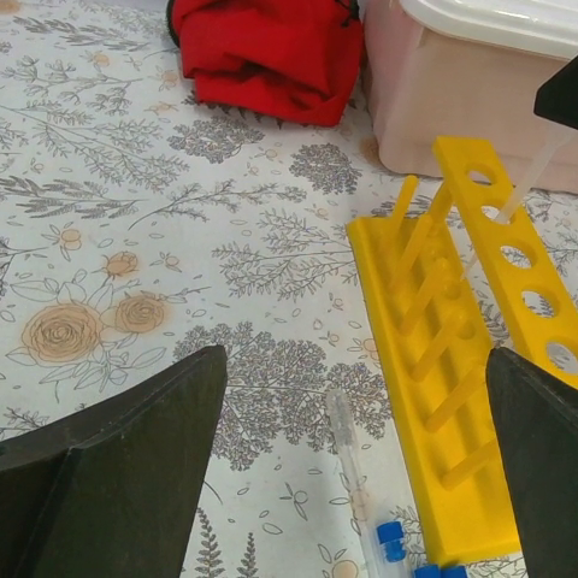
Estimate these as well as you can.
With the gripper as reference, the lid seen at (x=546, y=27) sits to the right.
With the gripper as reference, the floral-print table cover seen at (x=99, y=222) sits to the left.
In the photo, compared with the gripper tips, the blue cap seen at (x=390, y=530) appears lower.
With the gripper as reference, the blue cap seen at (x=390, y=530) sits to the right.
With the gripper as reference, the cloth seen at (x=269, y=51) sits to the left.
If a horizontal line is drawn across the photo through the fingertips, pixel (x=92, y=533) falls below it.
